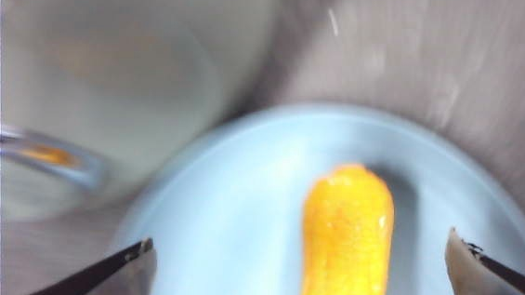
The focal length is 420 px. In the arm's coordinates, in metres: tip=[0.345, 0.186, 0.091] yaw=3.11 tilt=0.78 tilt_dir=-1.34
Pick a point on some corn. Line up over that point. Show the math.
Corn: pixel (345, 263)
Spot straight below the gripper: (325, 266)
Offset right in the picture ≈ 0.008 m
Offset up in the picture ≈ 0.001 m
Picture right, in the arm's axes = (cos(yaw), sin(yaw)) = (cos(3.11), sin(3.11)) = (-1.000, 0.032)
Picture up, in the arm's axes = (-sin(yaw), cos(yaw)) = (-0.032, -1.000)
Move = offset right * picture right + offset up * picture up = 0.008 * (-1.000, 0.032) + 0.001 * (-0.032, -1.000) = (-0.008, -0.001) m
New position = tip + move = (0.345, 0.186) + (-0.008, -0.001) = (0.337, 0.185) m
Length of the move = sqrt((-0.008)^2 + (-0.001)^2) = 0.008 m
Lined up to begin with (within 0.02 m)? 0.008 < 0.02, so yes
